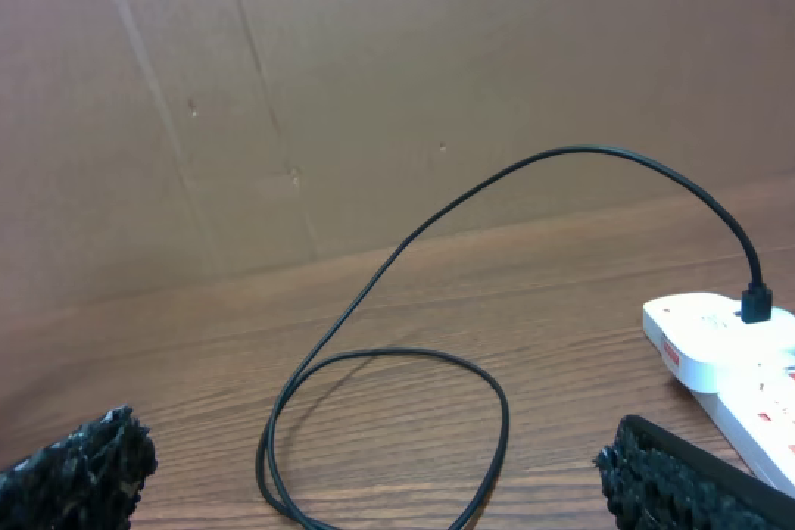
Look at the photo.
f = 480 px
If you pan a magnifier downward starting at the photo's top edge, which of the narrow white power strip or the connector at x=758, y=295 does it pass over first?
A. the narrow white power strip
B. the connector
B.
Suppose you trimmed away the right half of the picture. Would most of the connector remain?
A. no
B. yes
A.
Which side border of the image, left or right, has less space between it and the narrow white power strip?
A. right
B. left
A.
